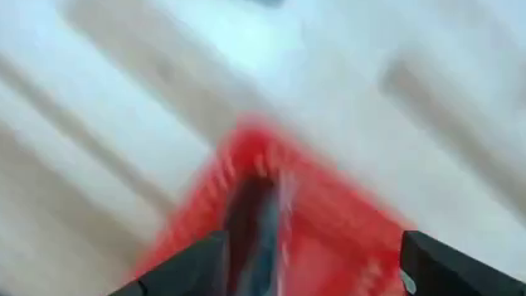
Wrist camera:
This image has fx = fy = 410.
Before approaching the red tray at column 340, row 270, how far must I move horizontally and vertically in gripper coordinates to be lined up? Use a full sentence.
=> The alignment correction needed for the red tray at column 340, row 270 in the tool frame is 2.5cm right and 7.5cm down.
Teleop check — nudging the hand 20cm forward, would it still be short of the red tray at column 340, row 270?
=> no
